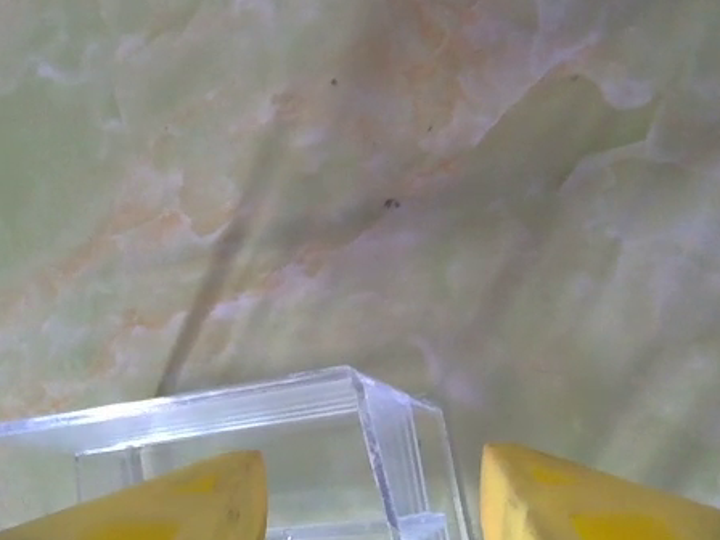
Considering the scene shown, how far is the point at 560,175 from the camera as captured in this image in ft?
0.56

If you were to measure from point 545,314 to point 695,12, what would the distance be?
9.0 cm

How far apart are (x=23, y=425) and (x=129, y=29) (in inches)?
5.55

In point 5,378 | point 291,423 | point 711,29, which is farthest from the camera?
point 5,378

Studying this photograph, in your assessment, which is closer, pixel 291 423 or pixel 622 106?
pixel 622 106

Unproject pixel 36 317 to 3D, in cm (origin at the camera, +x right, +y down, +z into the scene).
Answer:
(-11.4, 1.7, 22.0)

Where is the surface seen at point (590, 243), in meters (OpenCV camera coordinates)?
(0.063, -0.007, 0.171)

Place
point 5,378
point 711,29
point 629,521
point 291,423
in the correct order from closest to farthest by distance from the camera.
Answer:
point 629,521 → point 711,29 → point 291,423 → point 5,378

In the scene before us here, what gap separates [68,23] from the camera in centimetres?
21.5

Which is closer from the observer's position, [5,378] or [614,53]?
[614,53]

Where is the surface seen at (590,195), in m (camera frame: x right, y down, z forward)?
(0.063, -0.021, 0.170)

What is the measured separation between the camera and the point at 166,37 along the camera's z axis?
20.5 cm

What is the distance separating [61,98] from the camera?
0.22m

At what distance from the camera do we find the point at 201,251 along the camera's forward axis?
202mm

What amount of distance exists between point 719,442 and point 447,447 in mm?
71

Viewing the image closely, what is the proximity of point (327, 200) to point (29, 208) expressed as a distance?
11.1 cm

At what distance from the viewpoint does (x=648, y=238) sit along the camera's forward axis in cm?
16.6

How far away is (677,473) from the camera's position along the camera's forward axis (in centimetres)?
16.6

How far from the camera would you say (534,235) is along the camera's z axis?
17.4cm

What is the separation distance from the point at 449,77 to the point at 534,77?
0.02 metres

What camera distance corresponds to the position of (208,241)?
201 mm

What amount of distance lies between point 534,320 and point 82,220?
15.3 centimetres

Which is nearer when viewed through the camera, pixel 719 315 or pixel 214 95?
pixel 719 315
